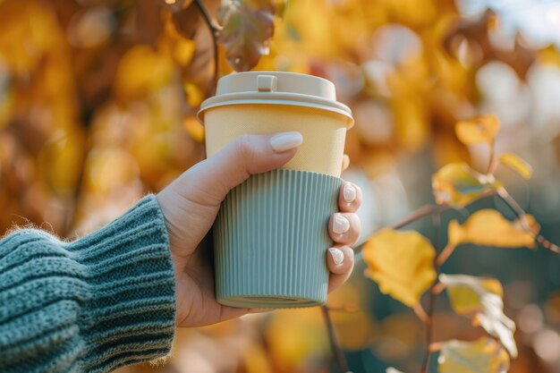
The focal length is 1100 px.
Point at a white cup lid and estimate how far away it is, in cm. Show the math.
Location: (276, 91)
Edge pixels: (205, 100), (348, 107)
Size in pixels = sqrt((348 - 205)^2 + (107 - 100)^2) = 143 px
Physical size: about 8.4 cm
Distance from the camera = focal length * physical size / size in pixels = 1100 * 8.4 / 143 = 64.6 cm
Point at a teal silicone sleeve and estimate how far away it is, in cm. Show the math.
Location: (275, 241)
Edge pixels: (246, 307), (305, 173)
Size in pixels = sqrt((305 - 246)^2 + (307 - 173)^2) = 146 px
Physical size: about 8.8 cm
Distance from the camera = focal length * physical size / size in pixels = 1100 * 8.8 / 146 = 66.3 cm
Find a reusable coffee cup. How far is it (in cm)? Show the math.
Location: (277, 199)
Edge pixels: (272, 306), (283, 73)
Size in pixels = sqrt((283 - 272)^2 + (306 - 73)^2) = 233 px
Physical size: about 13.9 cm
Distance from the camera = focal length * physical size / size in pixels = 1100 * 13.9 / 233 = 65.6 cm
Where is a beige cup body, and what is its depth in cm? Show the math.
Location: (283, 120)
Edge pixels: (204, 118), (343, 143)
Size in pixels = sqrt((343 - 204)^2 + (143 - 118)^2) = 141 px
Physical size: about 8.4 cm
Distance from the camera = focal length * physical size / size in pixels = 1100 * 8.4 / 141 = 65.5 cm
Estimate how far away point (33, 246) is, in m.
0.648
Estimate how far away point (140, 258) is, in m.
0.668
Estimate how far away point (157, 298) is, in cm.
66.7
